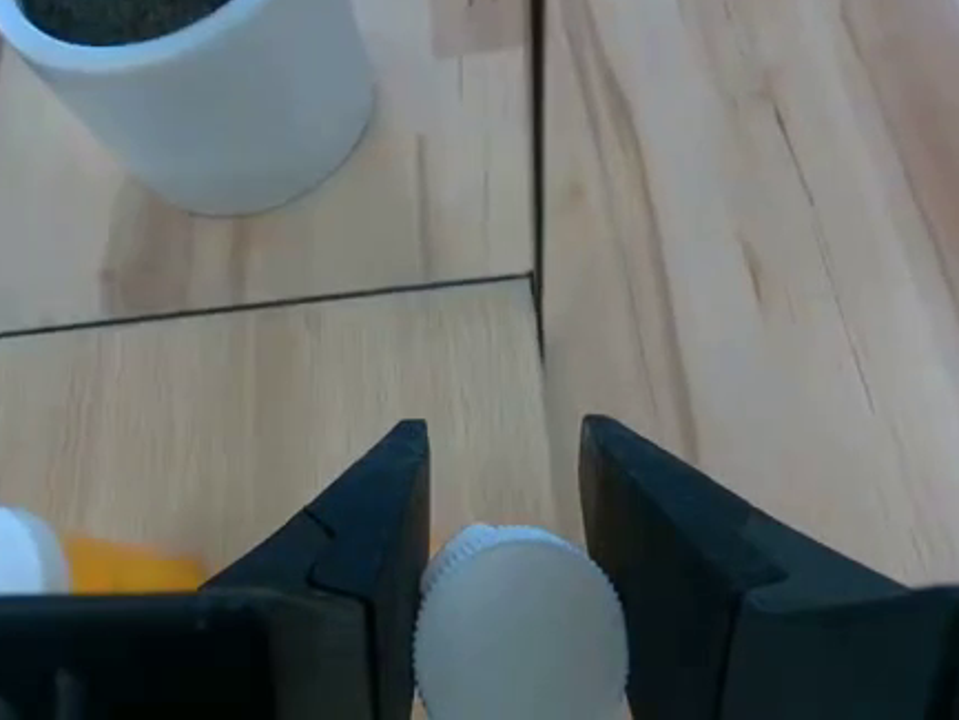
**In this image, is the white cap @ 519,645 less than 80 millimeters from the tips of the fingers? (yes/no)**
Yes

